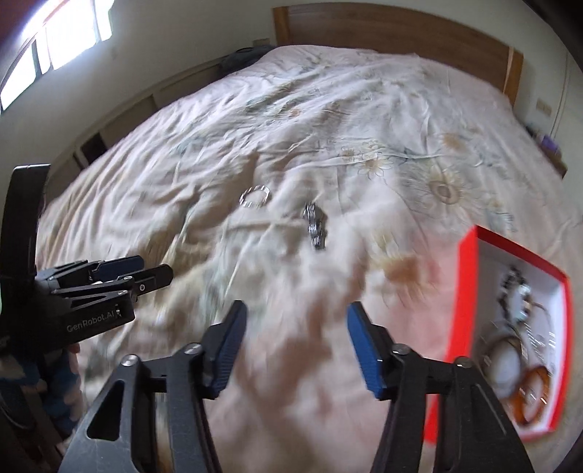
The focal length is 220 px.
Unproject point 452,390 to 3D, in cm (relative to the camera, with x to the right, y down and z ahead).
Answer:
(5.2, 4.8, 5.0)

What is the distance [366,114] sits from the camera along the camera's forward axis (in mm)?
410

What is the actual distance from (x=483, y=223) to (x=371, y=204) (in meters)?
0.162

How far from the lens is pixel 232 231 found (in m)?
0.260

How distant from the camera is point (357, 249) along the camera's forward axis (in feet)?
0.737

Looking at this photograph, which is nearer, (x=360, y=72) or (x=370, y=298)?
(x=370, y=298)

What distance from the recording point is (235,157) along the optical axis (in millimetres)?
311

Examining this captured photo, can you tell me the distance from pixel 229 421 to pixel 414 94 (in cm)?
87.4

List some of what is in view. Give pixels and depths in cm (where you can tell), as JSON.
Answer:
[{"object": "red box", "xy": [468, 269], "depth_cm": 16.2}, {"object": "wrinkled pale floral sheet", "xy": [328, 127], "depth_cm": 36.7}, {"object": "amber bangle", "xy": [532, 396]}, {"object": "wooden headboard", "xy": [400, 32]}, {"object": "dark silver chain bracelet", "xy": [316, 226]}, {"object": "clear ring-shaped bracelet", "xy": [255, 196]}]

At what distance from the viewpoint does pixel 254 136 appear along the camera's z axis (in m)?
0.374

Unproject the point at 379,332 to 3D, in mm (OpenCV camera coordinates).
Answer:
(35, 35, 86)

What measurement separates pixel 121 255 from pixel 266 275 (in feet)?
0.642

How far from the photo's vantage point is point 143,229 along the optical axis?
0.250 metres

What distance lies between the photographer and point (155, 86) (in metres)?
0.985

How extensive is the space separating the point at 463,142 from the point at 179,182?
56.7 cm

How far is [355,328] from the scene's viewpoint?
100 millimetres

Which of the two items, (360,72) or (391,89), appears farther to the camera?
(360,72)

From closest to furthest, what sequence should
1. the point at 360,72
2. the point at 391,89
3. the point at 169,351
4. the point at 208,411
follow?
the point at 208,411 < the point at 169,351 < the point at 391,89 < the point at 360,72
